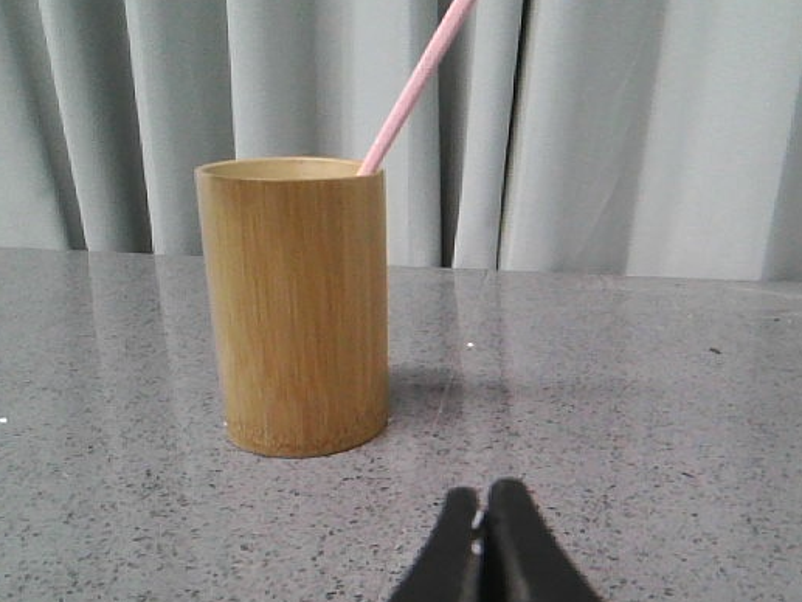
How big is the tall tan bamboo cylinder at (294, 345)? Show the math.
Physical size ≈ 14.7 cm
Edge pixels: (289, 158), (298, 456)
Size in the image = √((298 − 289)² + (456 − 158)²) = 298 px
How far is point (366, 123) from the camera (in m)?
0.674
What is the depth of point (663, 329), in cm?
54.3
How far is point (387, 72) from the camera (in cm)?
64.9
